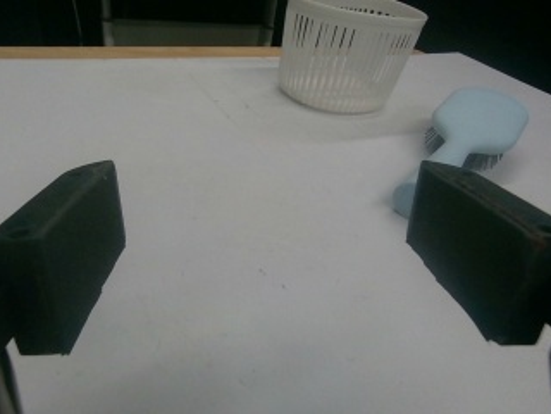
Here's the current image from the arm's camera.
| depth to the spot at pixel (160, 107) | 32.6 centimetres |
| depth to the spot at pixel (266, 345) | 16.7 centimetres |
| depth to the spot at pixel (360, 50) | 34.3 centimetres |
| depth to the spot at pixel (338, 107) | 37.8 centimetres |
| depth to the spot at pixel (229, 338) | 16.6 centimetres |
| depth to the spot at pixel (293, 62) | 37.0 centimetres |
